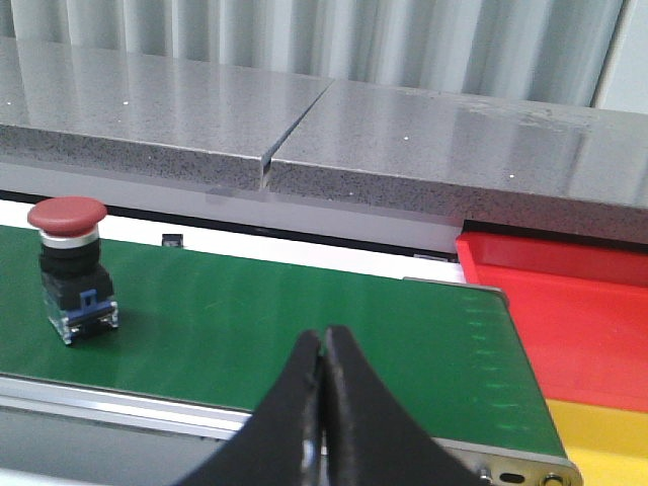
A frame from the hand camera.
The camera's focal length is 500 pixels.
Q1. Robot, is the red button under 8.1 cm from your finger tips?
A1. no

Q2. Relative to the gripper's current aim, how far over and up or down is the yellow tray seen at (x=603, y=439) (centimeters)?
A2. right 18.0, then down 17.1

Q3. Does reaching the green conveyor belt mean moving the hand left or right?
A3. left

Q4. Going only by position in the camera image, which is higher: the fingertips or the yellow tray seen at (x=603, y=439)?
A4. the fingertips

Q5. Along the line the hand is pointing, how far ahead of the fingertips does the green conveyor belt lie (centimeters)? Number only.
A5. 17.0

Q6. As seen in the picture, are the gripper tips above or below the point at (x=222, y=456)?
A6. above

